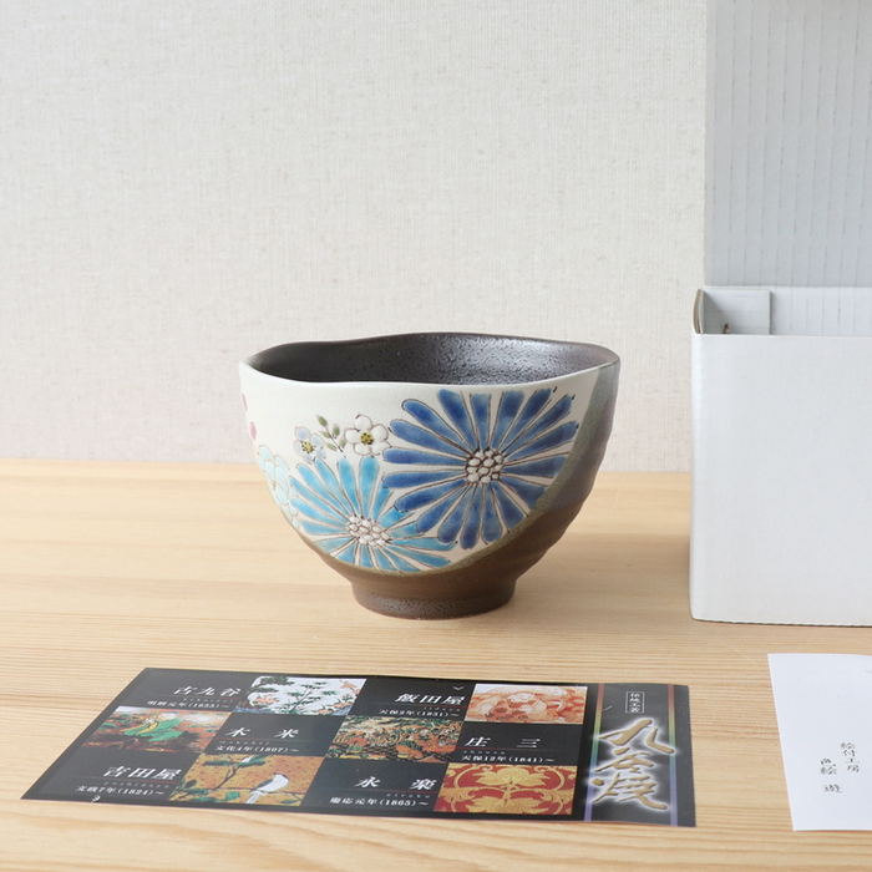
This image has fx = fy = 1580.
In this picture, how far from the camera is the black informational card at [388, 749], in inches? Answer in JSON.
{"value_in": 17.3}

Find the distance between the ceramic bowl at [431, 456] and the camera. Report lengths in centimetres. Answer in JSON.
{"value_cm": 48.2}

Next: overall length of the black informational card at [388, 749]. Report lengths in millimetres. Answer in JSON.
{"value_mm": 171}

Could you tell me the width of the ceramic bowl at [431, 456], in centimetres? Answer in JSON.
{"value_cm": 10.8}

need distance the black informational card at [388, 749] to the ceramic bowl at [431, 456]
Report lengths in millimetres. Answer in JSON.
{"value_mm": 92}

